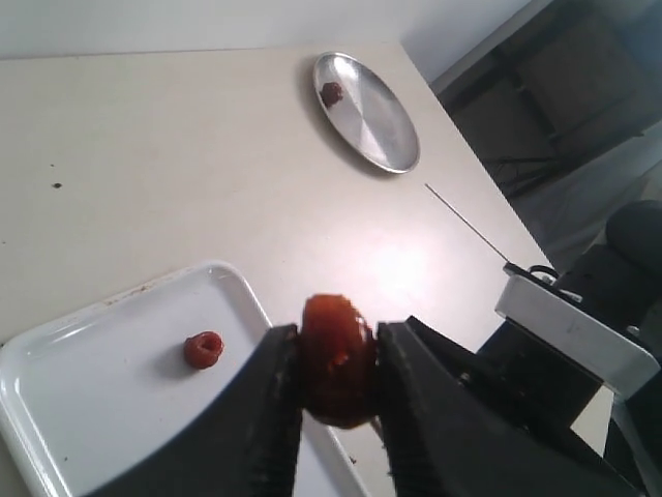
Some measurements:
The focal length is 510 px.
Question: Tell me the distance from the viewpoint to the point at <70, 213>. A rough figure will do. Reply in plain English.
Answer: Roughly 0.37m.

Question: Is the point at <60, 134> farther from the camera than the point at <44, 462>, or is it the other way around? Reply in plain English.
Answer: The point at <60, 134> sits farther back.

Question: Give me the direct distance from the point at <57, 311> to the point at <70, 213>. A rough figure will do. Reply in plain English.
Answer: Straight line: 0.07m.

